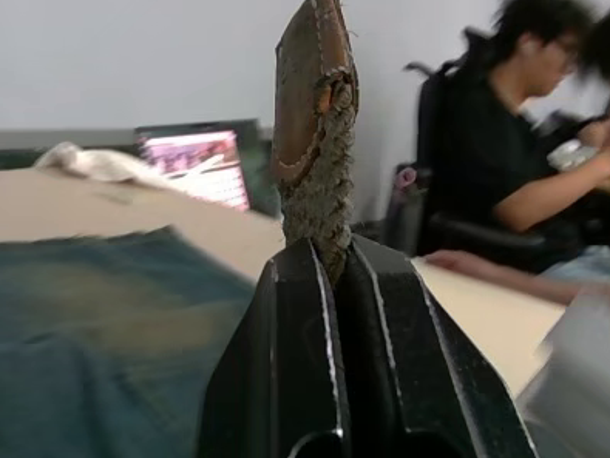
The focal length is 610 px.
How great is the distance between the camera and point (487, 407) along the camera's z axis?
6.4 cm

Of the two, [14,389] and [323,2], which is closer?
[323,2]

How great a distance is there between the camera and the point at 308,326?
0.229ft

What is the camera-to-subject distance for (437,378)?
65mm

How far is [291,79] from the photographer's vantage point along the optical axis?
0.11 m

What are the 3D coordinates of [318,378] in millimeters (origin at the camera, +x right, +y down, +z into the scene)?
(1, 16, 64)

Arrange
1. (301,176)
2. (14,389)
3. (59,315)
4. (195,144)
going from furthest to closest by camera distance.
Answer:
(195,144), (59,315), (14,389), (301,176)

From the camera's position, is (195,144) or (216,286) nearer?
(216,286)

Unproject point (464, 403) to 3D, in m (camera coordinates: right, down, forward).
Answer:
(0.016, 0.018, 0.063)

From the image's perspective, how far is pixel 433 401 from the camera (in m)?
0.06

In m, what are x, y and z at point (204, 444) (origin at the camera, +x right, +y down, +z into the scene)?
(-0.010, 0.022, 0.062)

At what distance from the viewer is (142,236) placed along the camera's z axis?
0.52 meters

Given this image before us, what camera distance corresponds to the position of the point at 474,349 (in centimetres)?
7.0

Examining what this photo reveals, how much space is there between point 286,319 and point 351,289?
0.042ft

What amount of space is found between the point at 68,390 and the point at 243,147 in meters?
0.75

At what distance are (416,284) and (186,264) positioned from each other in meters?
0.42

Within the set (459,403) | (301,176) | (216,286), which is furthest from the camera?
(216,286)

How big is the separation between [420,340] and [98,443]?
0.757 ft

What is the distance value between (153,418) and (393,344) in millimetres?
243

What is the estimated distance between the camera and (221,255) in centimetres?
54.5

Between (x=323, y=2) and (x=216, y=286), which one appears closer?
(x=323, y=2)

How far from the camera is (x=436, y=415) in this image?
6.1cm
